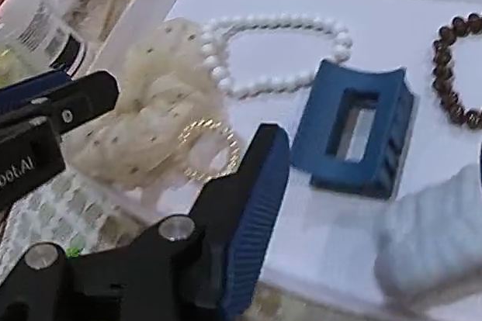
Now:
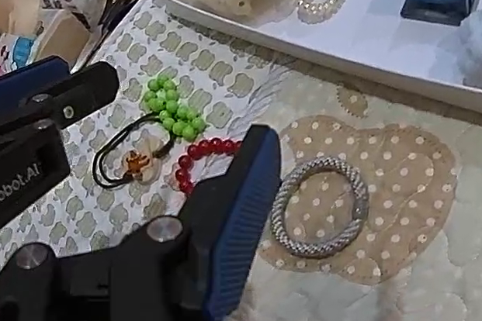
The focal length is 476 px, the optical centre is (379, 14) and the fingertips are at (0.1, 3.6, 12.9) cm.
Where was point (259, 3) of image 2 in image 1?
[148, 174]
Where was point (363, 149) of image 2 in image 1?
out of view
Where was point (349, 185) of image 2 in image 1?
out of view
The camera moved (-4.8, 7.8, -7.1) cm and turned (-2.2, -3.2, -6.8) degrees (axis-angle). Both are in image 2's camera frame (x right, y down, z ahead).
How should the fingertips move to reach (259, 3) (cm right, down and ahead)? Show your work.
Match in image 1: (148, 174)
Lens distortion: too large to triangulate
Depth ≈ 34.3 cm
Right of the camera ≈ -8.8 cm
Down from the camera ≈ -0.8 cm
From the fingertips = (right, down, depth) - fingertips = (-8.8, -0.8, 34.3) - (0.1, 3.6, 12.9) = (-8.9, -4.4, 21.4) cm
Would closing now pinch that exact spot? no
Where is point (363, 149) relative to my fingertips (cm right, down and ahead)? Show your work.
Match in image 1: out of view, so can't triangulate
Depth ≈ 26.6 cm
Right of the camera ≈ -0.9 cm
Down from the camera ≈ 7.8 cm
From the fingertips = (right, down, depth) - fingertips = (-0.9, 7.8, 26.6) - (0.1, 3.6, 12.9) = (-1.0, 4.2, 13.7) cm
Would closing now pinch that exact spot? no
